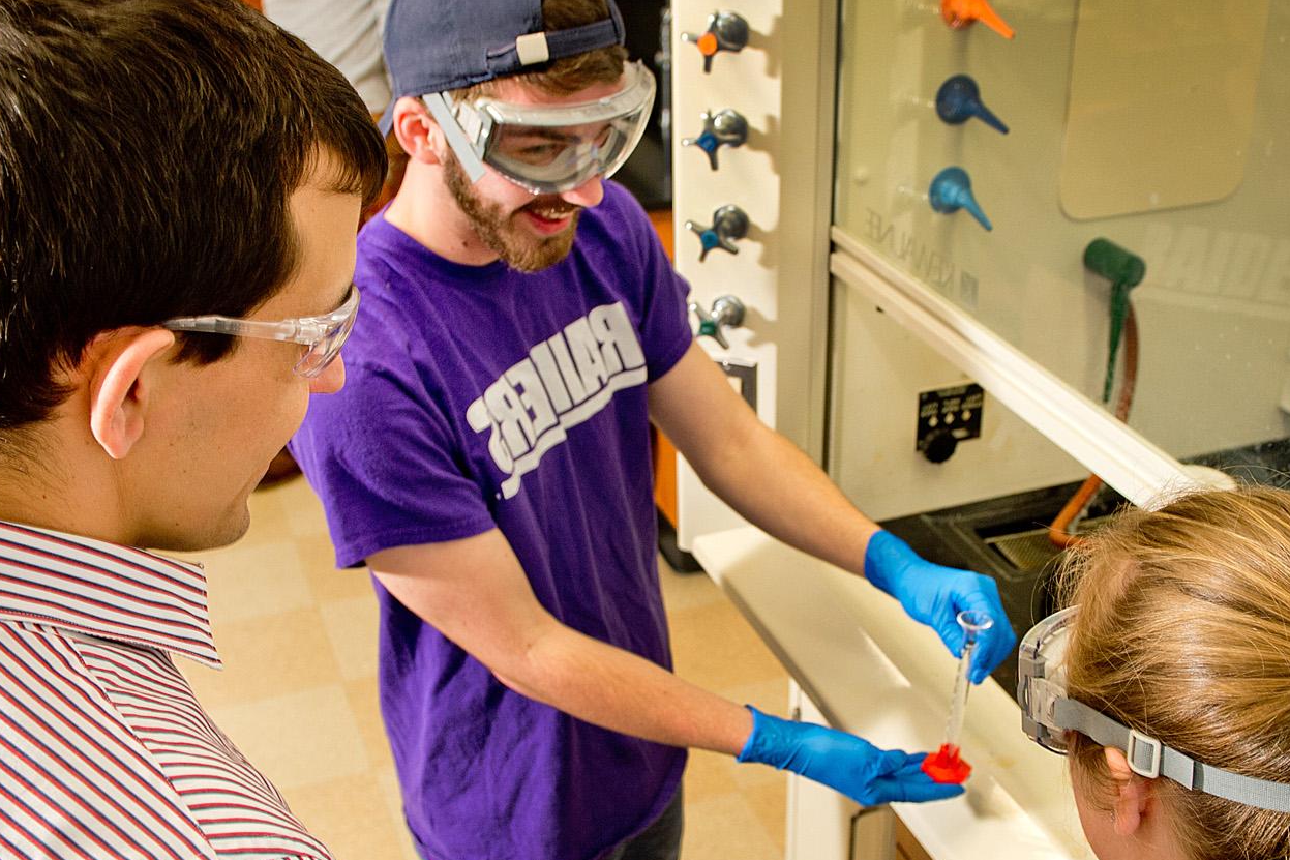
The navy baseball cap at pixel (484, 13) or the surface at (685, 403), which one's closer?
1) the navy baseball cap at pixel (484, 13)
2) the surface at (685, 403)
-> 1
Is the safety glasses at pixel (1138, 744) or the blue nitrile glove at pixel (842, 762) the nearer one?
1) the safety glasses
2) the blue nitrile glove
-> 1
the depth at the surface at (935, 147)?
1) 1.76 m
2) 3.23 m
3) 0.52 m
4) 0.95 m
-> 1
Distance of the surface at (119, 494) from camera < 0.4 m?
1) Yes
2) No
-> 2
